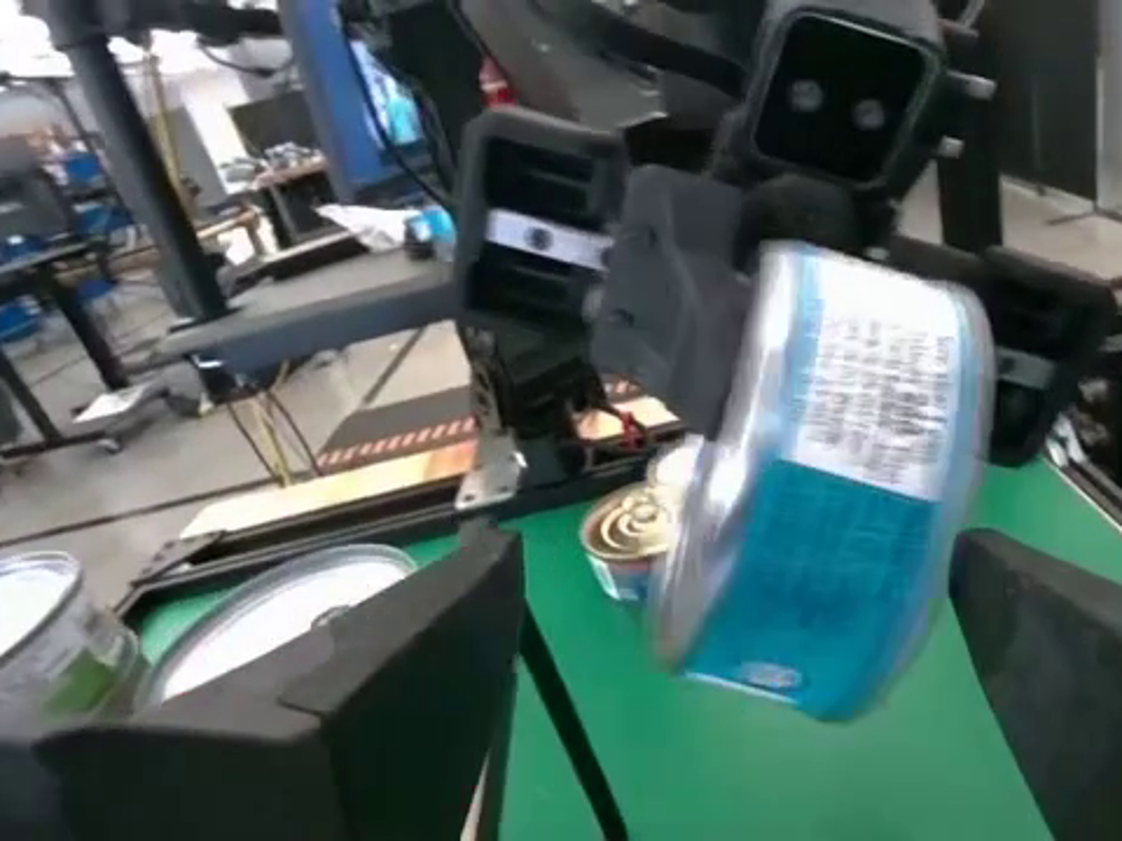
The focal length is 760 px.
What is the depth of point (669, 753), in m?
0.380
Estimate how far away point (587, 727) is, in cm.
40.8
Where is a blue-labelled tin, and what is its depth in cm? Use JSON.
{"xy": [798, 587], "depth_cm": 10.7}
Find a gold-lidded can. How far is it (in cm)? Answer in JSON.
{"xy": [632, 522], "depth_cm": 50.6}
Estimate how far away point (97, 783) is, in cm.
3.7
